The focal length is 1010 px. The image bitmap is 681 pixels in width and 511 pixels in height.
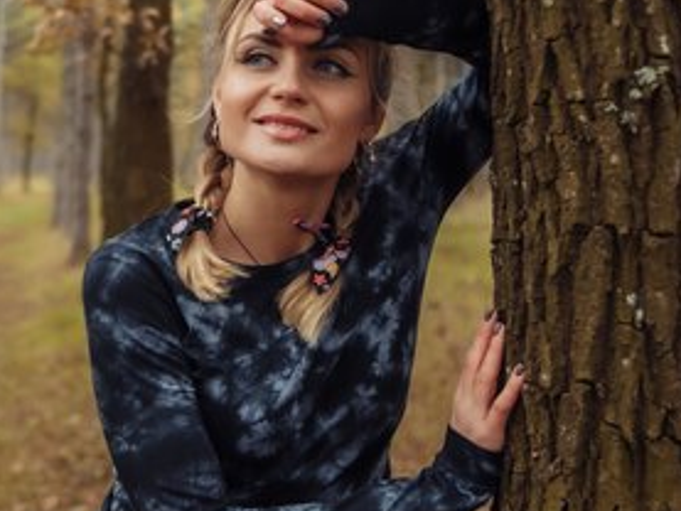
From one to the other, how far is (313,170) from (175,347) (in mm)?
450

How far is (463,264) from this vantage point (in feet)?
52.3

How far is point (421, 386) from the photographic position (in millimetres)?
9566

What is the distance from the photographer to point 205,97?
104 inches

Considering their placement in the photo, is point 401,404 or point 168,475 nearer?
point 168,475

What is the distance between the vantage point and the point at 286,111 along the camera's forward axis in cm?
201

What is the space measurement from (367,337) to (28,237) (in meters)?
23.9

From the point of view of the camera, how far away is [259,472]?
201 cm

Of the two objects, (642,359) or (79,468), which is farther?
(79,468)

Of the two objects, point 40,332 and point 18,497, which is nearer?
point 18,497

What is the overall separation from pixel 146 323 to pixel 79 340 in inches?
374

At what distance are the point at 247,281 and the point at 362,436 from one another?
391 mm

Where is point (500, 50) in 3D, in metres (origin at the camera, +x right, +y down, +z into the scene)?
(0.32, -0.41, 2.03)

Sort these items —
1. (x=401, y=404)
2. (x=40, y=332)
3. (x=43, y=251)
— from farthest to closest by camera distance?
(x=43, y=251) → (x=40, y=332) → (x=401, y=404)

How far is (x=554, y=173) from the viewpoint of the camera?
1.96 metres

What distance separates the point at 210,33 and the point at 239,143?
0.46 metres

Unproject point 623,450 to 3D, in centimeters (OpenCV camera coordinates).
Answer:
(51, 35, 197)

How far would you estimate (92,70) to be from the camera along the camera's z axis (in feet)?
55.3

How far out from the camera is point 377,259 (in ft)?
7.18

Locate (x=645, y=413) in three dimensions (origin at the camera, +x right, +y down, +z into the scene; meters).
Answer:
(0.54, 0.28, 1.96)

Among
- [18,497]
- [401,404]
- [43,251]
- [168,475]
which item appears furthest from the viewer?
[43,251]

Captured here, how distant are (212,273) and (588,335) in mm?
719

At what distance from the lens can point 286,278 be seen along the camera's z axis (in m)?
2.10
